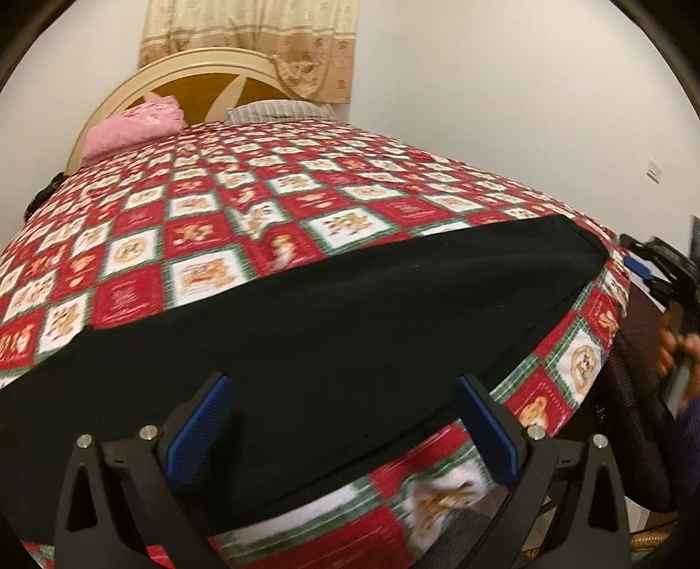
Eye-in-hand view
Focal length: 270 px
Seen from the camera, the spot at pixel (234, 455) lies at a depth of 123 mm.
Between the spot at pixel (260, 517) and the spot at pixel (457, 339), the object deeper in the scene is the spot at pixel (457, 339).
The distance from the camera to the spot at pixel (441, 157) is 821 mm.
